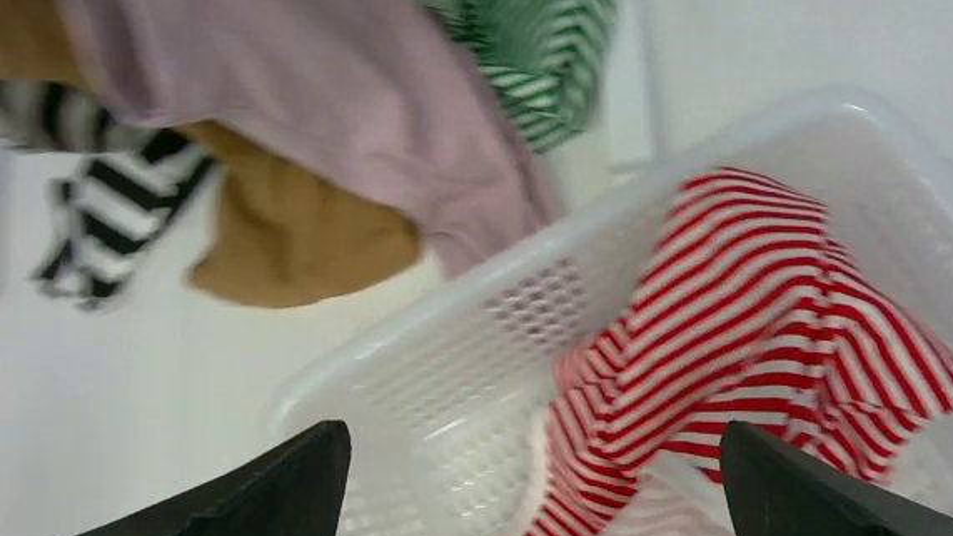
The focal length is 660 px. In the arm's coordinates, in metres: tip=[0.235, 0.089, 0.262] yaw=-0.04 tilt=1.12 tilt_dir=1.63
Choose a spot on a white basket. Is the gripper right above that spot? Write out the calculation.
White basket: at (439, 391)
Spot straight below the gripper: (614, 478)
Error right in the picture: about -0.099 m
Error up in the picture: about 0.051 m
Picture right, in the arm's axes = (cos(yaw), sin(yaw)) = (cos(-0.04), sin(-0.04)) = (0.999, -0.040)
Picture up, in the arm's axes = (-sin(yaw), cos(yaw)) = (0.040, 0.999)
Move = error right * picture right + error up * picture up = -0.099 * (0.999, -0.040) + 0.051 * (0.040, 0.999) = (-0.097, 0.055) m
Target = tip + move = (0.235, 0.089) + (-0.097, 0.055) = (0.138, 0.144) m
Distance to move = sqrt((-0.097)^2 + 0.055^2) = 0.112 m
Lined up (within 0.02 m)? 0.112 >= 0.02, so no
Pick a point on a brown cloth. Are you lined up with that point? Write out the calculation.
Brown cloth: at (297, 241)
Spot straight below the gripper: (614, 478)
Error right in the picture: about -0.205 m
Error up in the picture: about 0.158 m
Picture right, in the arm's axes = (cos(yaw), sin(yaw)) = (cos(-0.04), sin(-0.04)) = (0.999, -0.040)
Picture up, in the arm's axes = (-sin(yaw), cos(yaw)) = (0.040, 0.999)
Move = error right * picture right + error up * picture up = -0.205 * (0.999, -0.040) + 0.158 * (0.040, 0.999) = (-0.198, 0.166) m
Target = tip + move = (0.235, 0.089) + (-0.198, 0.166) = (0.037, 0.255) m
Distance to move = sqrt((-0.198)^2 + 0.166^2) = 0.258 m
Lined up (within 0.02 m)? 0.258 >= 0.02, so no
